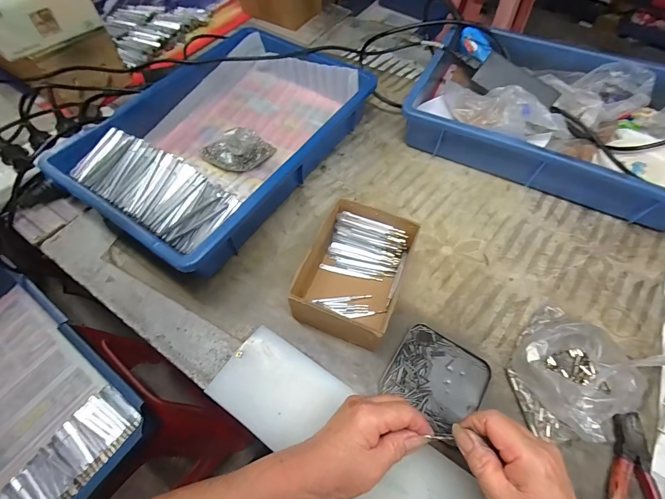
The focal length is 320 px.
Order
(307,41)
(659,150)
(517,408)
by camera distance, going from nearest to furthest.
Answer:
(517,408) → (659,150) → (307,41)

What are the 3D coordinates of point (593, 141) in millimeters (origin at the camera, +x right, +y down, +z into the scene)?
(399, -165, 496)

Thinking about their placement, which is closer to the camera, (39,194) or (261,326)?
(261,326)

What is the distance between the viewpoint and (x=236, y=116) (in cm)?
56.4

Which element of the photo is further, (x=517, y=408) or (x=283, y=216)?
(x=283, y=216)

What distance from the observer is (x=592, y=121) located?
1.668 feet

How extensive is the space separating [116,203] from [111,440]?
0.323 meters

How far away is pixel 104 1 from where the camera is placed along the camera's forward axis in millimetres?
731

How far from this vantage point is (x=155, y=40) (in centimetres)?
62.8

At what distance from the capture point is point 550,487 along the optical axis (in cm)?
21.3

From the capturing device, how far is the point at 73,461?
425 millimetres

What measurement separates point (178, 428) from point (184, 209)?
0.442m

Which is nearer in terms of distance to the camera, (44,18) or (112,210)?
(112,210)

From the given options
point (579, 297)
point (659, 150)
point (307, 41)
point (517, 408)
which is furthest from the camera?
point (307, 41)

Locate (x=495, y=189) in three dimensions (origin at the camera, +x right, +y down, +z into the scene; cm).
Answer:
(25.5, -9.3, 50.8)

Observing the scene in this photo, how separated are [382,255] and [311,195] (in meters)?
0.151

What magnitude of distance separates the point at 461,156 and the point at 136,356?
2.847 ft

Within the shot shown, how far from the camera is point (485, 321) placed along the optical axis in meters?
0.405

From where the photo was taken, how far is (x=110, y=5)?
72.7 centimetres

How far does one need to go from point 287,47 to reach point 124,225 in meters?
0.394

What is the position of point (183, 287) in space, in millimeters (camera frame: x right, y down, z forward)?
(-190, 48, 414)

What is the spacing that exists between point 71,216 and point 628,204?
0.770 meters

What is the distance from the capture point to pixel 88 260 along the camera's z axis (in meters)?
0.425
